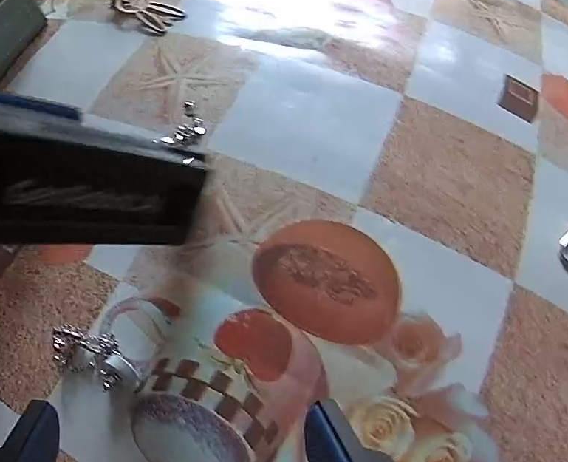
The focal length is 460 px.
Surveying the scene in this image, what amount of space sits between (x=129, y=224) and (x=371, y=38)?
0.561ft

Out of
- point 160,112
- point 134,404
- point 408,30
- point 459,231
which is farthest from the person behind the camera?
point 408,30

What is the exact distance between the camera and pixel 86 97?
20.2cm

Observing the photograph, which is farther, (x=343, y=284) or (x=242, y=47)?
(x=242, y=47)

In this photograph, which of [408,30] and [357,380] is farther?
[408,30]

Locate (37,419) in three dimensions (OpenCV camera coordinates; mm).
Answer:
(-58, 45, 91)

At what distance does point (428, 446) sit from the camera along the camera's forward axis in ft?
0.427

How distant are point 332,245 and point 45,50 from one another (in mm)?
198

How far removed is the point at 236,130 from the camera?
0.186 m

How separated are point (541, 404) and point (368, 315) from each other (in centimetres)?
7.3

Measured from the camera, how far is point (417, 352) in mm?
144

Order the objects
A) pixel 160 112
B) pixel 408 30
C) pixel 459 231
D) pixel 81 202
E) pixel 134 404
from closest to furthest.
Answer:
pixel 81 202 < pixel 134 404 < pixel 459 231 < pixel 160 112 < pixel 408 30

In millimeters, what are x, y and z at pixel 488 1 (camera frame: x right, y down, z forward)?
(129, -139, 229)

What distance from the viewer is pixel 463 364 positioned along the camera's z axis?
0.465 ft

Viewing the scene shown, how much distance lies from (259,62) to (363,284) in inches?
4.52

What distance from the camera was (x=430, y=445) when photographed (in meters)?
0.130

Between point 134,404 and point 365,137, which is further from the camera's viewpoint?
point 365,137

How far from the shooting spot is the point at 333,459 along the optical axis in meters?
0.095

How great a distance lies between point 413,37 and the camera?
0.211m

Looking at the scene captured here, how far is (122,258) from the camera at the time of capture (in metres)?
0.162

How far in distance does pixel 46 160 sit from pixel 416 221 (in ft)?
0.432

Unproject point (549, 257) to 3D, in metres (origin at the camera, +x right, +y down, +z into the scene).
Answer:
(0.107, 0.006, 0.158)

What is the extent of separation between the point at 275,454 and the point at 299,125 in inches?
4.96
